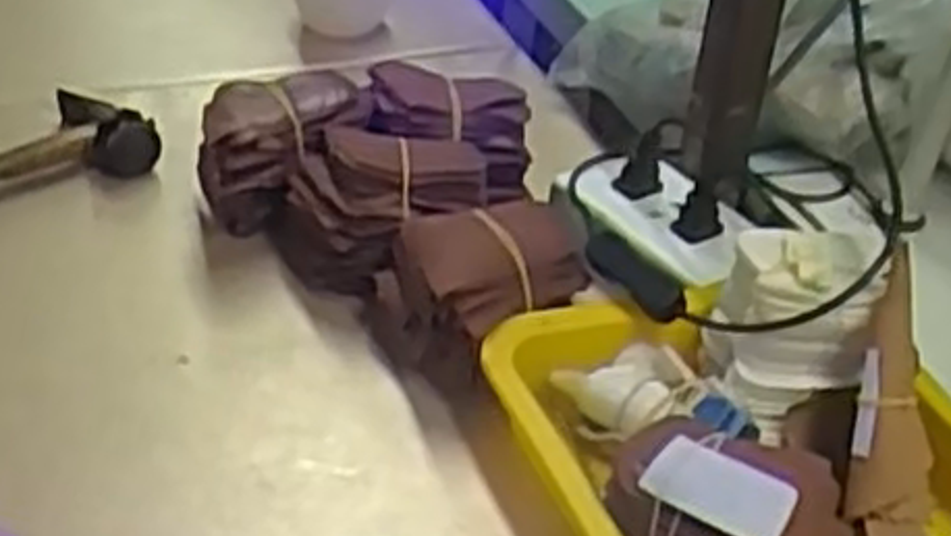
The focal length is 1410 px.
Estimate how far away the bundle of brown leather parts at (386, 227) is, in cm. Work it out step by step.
Edges: (213, 222), (578, 222)
True size ≈ 19.9 cm
Size in pixels = 578 − 213 = 365 px
Distance = focal length × true size / size in pixels = 1410 × 19.9 / 365 = 76.9 cm
